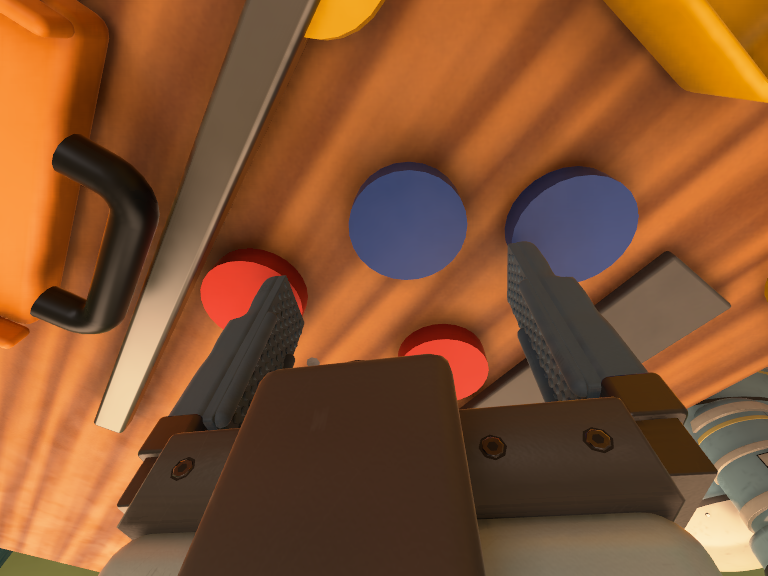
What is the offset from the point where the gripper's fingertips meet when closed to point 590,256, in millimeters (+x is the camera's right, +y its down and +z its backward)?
(87, -14, -2)

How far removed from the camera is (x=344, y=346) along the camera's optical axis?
214 millimetres

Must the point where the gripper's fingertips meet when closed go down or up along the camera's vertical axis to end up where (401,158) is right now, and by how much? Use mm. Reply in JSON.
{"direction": "up", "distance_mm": 55}

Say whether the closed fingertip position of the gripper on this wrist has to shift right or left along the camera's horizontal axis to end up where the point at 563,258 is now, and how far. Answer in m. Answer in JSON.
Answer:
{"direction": "right", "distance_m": 0.075}

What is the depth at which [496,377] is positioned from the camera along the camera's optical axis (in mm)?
224

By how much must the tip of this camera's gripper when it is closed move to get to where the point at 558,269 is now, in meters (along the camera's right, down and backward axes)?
(0.075, -0.008, -0.006)

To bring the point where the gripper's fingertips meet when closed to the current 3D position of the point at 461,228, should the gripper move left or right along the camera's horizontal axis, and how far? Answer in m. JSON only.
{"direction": "right", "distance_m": 0.028}

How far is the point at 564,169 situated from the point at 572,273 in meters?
0.047

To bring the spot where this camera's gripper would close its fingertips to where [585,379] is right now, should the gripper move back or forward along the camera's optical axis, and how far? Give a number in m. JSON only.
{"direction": "back", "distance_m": 0.074}

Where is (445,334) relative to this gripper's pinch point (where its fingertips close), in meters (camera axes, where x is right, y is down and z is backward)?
(0.028, 0.026, -0.035)

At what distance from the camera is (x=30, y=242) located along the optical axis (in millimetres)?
157

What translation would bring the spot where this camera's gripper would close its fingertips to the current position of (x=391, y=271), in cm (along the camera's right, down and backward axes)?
(-0.2, -0.7, -1.0)

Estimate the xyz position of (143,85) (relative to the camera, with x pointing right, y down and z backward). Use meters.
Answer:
(-0.095, -0.080, -0.140)

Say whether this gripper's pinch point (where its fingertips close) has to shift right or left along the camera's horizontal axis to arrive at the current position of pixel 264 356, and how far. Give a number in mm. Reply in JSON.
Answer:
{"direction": "left", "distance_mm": 49}

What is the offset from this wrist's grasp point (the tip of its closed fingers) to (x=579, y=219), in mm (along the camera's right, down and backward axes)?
(77, -28, 8)

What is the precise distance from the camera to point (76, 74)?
0.124 metres

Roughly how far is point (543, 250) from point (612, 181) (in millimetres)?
37

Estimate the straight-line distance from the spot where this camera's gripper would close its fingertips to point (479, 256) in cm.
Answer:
4.8

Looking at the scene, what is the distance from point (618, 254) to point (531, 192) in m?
0.050

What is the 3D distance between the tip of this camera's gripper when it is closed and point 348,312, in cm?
5.1
